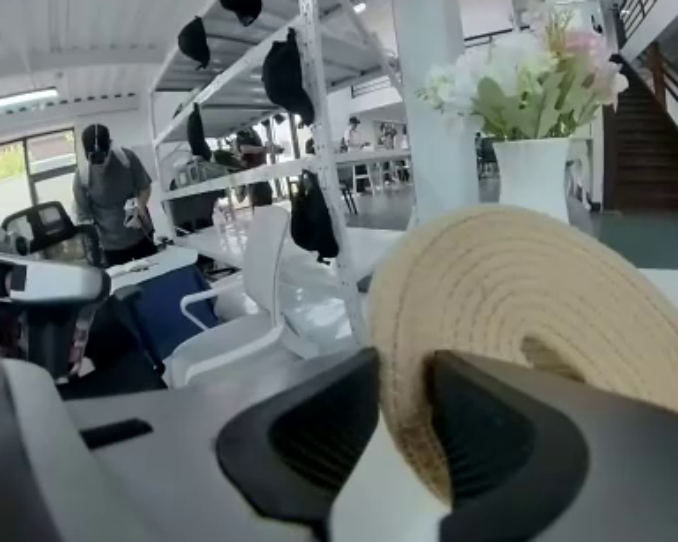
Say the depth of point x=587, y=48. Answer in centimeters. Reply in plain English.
Its depth is about 9.8 cm.

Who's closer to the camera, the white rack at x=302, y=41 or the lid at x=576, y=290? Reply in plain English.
The lid is closest.

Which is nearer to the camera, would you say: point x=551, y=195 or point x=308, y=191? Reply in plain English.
Point x=551, y=195 sits closer.

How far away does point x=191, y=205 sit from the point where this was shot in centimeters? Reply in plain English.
About 244.7 cm from the camera.

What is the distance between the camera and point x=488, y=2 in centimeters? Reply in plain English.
Depth: 309.6 cm.

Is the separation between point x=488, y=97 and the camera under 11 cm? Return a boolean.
False

